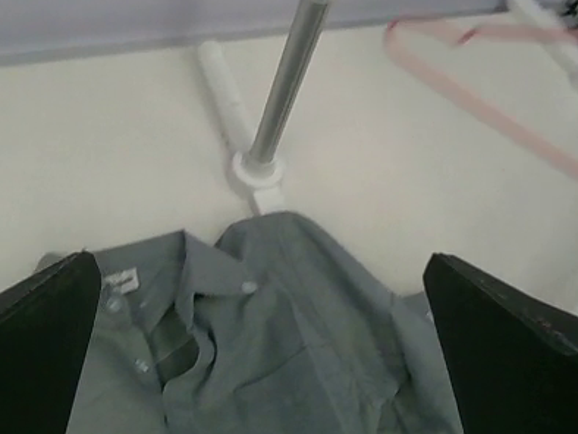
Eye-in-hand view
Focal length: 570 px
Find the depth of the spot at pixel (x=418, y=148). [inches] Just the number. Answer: 27.2
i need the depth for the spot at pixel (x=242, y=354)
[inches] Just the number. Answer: 19.3
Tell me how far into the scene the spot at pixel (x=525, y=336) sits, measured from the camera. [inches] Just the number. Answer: 3.9
